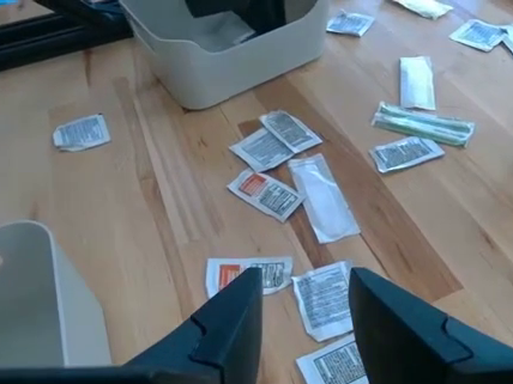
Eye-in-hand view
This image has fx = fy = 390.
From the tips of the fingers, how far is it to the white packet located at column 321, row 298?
16.8 centimetres

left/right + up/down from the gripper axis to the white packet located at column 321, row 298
2.2 centimetres right; 9.4 centimetres down

